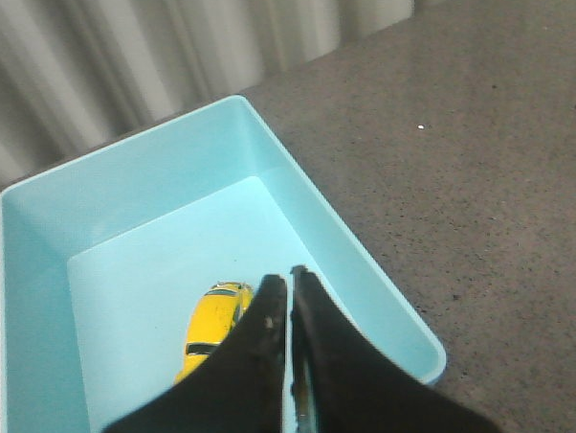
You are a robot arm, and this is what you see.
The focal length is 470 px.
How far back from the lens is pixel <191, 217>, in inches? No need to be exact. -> 19 in
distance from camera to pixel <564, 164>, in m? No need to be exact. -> 0.47 m
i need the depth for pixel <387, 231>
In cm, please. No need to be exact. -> 44 cm
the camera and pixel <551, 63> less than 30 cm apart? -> no
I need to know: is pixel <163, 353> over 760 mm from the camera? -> no
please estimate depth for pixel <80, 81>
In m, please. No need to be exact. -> 0.57 m
